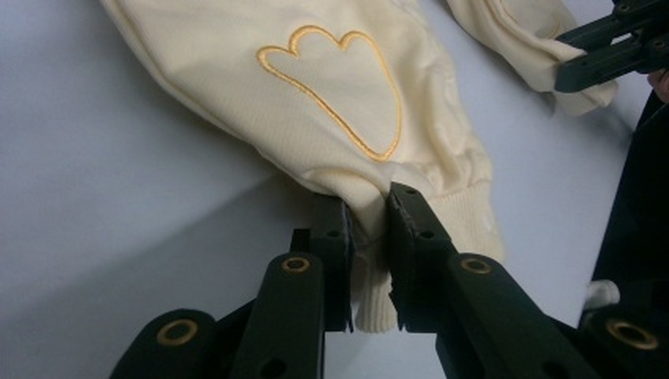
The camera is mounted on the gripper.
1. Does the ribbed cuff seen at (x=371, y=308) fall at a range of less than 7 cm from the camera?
no
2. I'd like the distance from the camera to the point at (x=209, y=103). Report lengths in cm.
8.5 cm
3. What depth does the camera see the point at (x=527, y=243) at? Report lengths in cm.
19.4 cm
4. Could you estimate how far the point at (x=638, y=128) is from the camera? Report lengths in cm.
34.6 cm
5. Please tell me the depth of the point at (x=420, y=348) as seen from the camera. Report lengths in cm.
13.6 cm
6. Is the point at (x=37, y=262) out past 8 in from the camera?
no
